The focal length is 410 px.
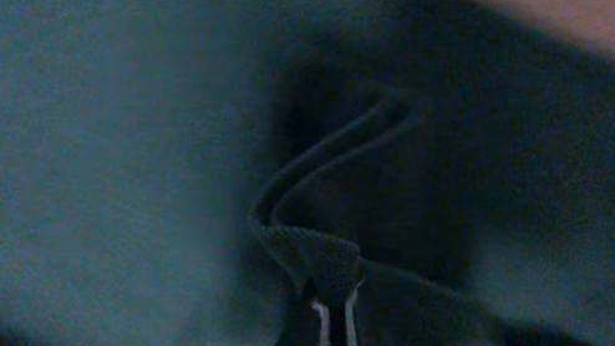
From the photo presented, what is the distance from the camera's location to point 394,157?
127 millimetres

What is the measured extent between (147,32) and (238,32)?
0.091 ft

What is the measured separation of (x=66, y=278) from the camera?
140mm

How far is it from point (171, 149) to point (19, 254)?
0.063 meters

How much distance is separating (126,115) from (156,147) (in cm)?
1.4

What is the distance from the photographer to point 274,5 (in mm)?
125

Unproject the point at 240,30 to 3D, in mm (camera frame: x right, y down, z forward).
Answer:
(-21, -45, 127)

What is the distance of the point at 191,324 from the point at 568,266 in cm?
12.5

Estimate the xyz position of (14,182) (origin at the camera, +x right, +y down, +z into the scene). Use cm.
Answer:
(-9.4, 0.3, 13.6)

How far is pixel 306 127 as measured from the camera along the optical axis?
129 mm

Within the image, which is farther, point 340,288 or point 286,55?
point 286,55

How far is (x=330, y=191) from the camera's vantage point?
12.7 centimetres

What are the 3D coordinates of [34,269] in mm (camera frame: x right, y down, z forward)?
(-91, 32, 141)

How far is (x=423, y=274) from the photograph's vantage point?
131 mm

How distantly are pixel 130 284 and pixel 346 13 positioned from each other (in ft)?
0.369

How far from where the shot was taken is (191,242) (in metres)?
0.133

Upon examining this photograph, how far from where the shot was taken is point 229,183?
131 millimetres

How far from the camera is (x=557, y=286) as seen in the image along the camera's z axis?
0.129 m

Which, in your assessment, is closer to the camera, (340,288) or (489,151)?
(340,288)

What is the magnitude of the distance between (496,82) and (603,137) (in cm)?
3.9

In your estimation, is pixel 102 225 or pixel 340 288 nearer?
pixel 340 288
